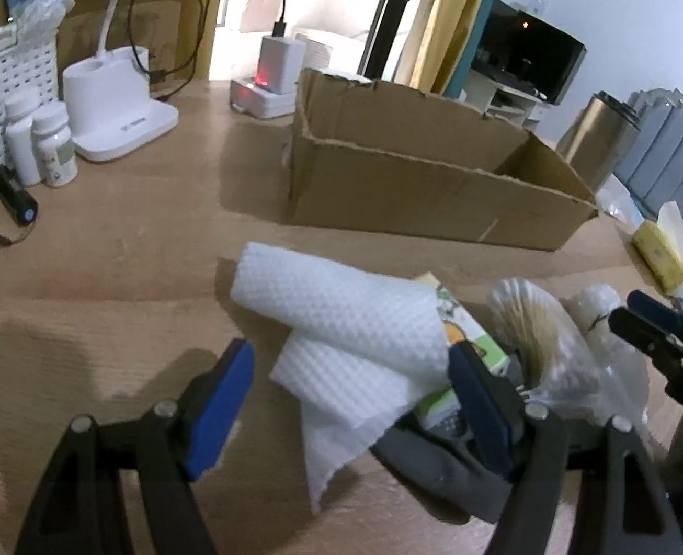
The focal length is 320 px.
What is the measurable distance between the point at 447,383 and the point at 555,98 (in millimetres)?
1944

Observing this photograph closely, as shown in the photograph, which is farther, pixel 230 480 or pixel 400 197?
pixel 400 197

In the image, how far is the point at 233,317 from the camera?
153mm

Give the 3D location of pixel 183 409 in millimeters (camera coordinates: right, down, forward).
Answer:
(-43, 36, 74)

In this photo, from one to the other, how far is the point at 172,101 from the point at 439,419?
0.38 meters

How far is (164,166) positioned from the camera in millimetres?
212

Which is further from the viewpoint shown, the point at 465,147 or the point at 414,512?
the point at 465,147

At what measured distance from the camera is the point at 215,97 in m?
0.31

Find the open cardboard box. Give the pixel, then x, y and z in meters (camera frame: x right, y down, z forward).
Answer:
[424,177], at (0.047, -0.057, 0.171)

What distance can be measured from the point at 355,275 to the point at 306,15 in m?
2.64

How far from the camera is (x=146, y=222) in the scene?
0.17m

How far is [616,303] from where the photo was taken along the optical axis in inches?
7.00

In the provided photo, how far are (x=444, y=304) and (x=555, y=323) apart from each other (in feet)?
0.24

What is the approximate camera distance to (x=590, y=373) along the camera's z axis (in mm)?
134

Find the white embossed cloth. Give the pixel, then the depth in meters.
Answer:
(345, 328), 0.123 meters

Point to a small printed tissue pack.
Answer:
[475, 332]

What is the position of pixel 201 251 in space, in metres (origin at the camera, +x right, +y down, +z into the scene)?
(-0.081, -0.015, 0.173)

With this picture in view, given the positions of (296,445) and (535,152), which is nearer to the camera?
(296,445)

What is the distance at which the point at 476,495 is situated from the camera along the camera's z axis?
0.10 m

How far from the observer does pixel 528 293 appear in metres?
0.16
